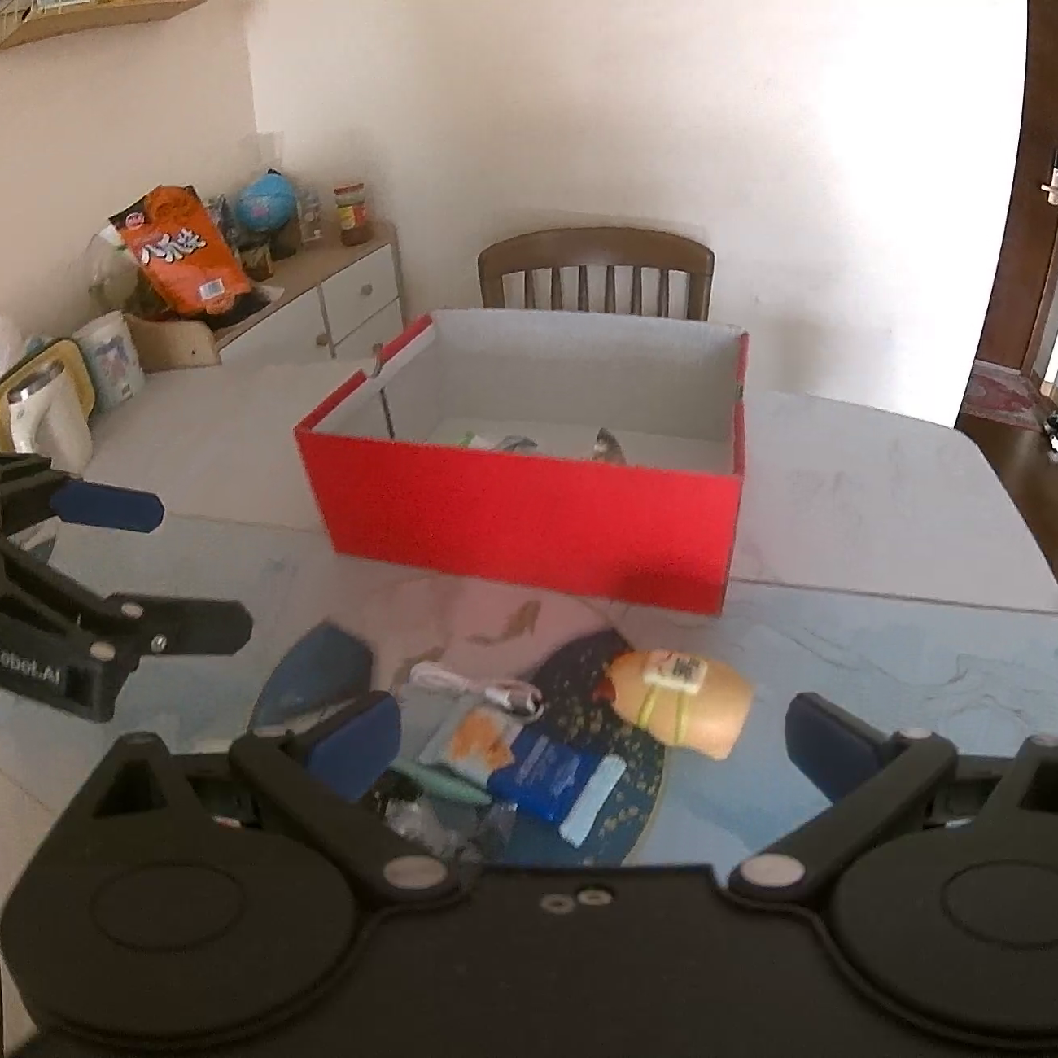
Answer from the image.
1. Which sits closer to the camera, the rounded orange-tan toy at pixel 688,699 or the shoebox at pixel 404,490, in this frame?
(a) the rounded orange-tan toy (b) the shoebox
(a)
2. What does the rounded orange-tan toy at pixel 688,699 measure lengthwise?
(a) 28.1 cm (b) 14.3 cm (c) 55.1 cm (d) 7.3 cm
(d)
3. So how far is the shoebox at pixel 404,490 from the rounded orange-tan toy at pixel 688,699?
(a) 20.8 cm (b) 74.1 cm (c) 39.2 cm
(a)
